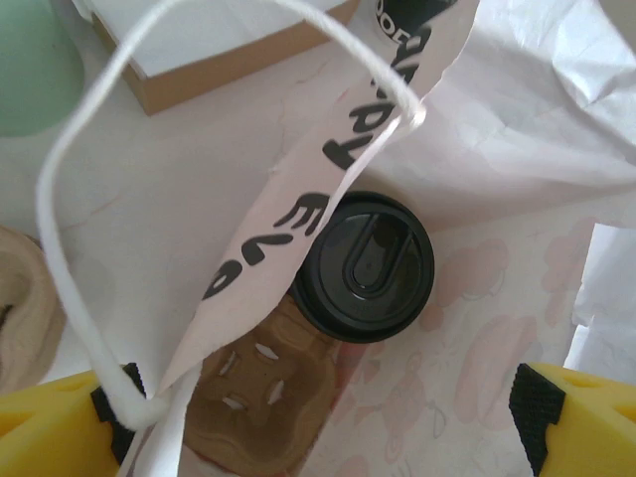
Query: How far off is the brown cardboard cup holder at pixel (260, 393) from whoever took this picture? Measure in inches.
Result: ~12.2 inches
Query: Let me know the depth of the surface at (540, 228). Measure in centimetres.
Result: ~19.9 centimetres
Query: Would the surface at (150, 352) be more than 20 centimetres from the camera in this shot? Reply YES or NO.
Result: YES
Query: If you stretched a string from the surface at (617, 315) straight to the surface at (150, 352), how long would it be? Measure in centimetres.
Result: ~29.2 centimetres
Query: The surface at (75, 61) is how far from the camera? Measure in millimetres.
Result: ~288 millimetres
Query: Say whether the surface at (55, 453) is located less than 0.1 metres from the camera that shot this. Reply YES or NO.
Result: YES
